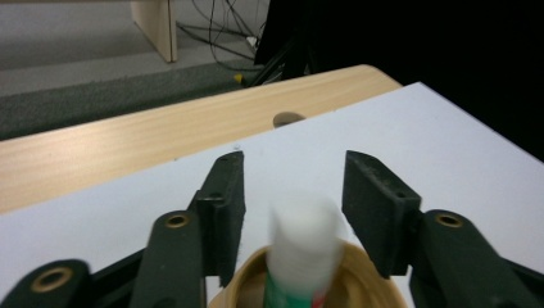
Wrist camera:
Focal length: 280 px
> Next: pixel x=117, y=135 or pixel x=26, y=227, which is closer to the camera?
pixel x=26, y=227
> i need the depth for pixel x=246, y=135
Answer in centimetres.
32 cm
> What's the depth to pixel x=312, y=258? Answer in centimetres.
11 cm
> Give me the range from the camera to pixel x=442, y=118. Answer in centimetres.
38 cm
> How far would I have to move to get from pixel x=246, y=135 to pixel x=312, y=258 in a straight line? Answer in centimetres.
22 cm
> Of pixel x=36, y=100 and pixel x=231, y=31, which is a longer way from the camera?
pixel x=231, y=31
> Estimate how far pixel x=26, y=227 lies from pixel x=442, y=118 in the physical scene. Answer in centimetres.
45 cm
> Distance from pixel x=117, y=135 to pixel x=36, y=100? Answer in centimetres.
129 cm
